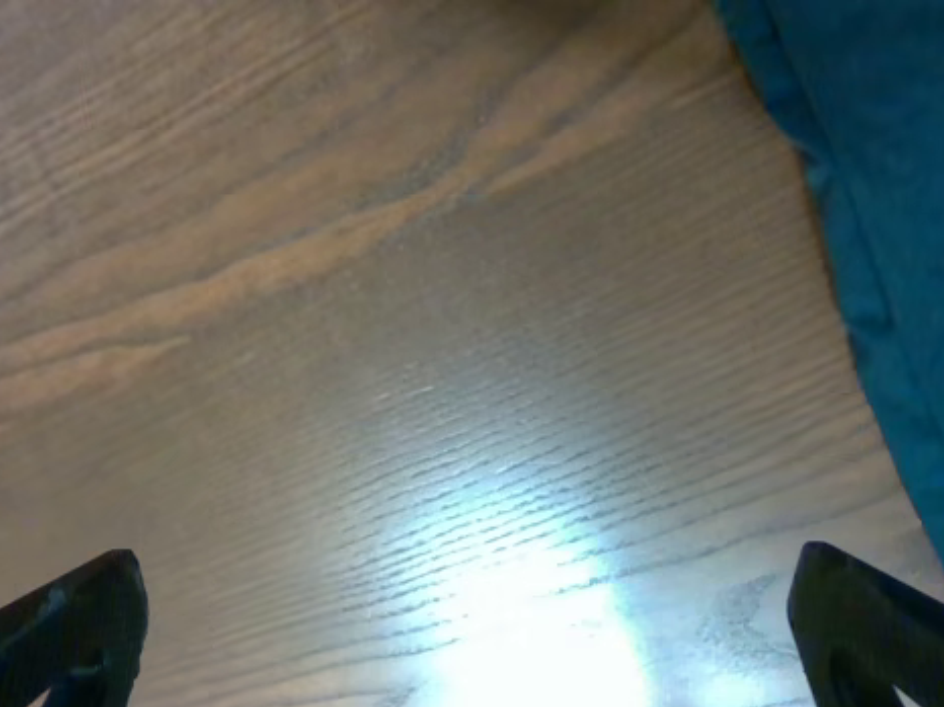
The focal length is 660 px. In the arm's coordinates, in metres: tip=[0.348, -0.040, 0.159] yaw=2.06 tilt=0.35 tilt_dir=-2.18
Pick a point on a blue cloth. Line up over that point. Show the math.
Blue cloth: pixel (938, 98)
Spot straight below the gripper: (533, 400)
Error right in the picture ≈ 0.131 m
Error up in the picture ≈ 0.108 m
Picture right, in the arm's axes = (cos(yaw), sin(yaw)) = (cos(2.06), sin(2.06)) = (-0.470, 0.883)
Picture up, in the arm's axes = (-sin(yaw), cos(yaw)) = (-0.883, -0.470)
Move = error right × picture right + error up × picture up = 0.131 × (-0.470, 0.883) + 0.108 × (-0.883, -0.470) = (-0.157, 0.065) m
Goal = tip + move = (0.348, -0.040) + (-0.157, 0.065) = (0.191, 0.025) m
Distance to move = √((-0.157)² + 0.065²) = 0.170 m
Already lined up (within 0.02 m)? 0.170 ≥ 0.02, so no
